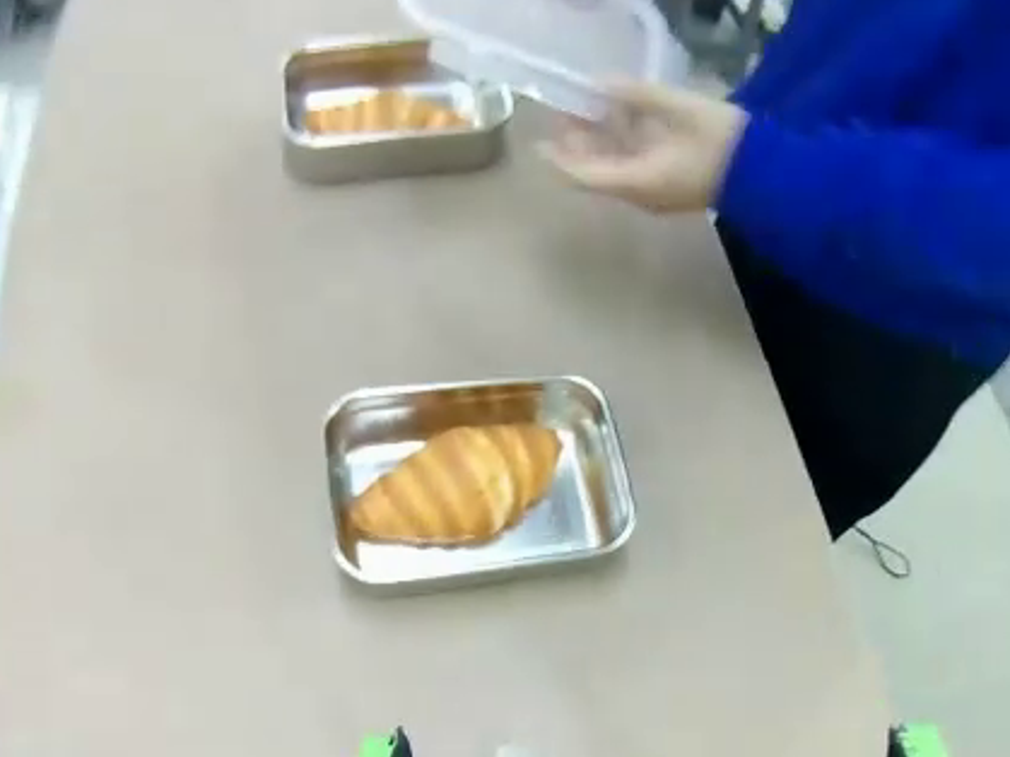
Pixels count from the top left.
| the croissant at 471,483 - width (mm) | 71 |
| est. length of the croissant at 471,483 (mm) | 122 |
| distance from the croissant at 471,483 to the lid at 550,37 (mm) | 315 |
